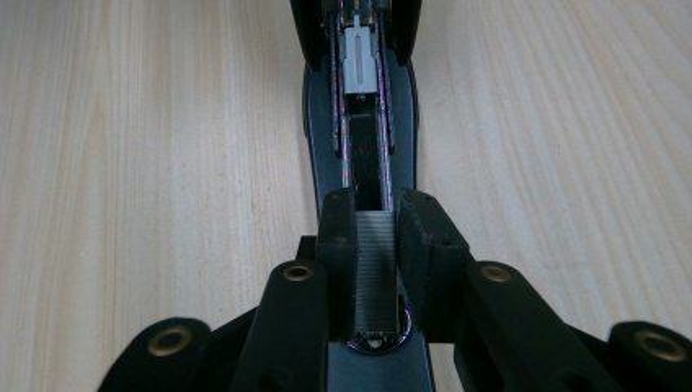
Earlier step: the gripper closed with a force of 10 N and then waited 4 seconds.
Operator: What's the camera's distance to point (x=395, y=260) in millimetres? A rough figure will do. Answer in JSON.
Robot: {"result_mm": 102}
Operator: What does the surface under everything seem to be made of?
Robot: Light wood or wood laminate
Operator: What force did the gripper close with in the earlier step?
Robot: 10 N
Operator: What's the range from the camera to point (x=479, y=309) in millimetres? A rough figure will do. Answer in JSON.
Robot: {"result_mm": 64}
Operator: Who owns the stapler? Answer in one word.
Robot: Unknown
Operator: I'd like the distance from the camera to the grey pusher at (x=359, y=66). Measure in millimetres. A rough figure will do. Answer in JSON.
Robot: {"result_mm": 135}
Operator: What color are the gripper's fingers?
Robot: The gripper's fingers are black.
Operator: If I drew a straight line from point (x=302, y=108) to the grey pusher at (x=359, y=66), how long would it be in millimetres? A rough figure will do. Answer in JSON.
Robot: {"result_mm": 42}
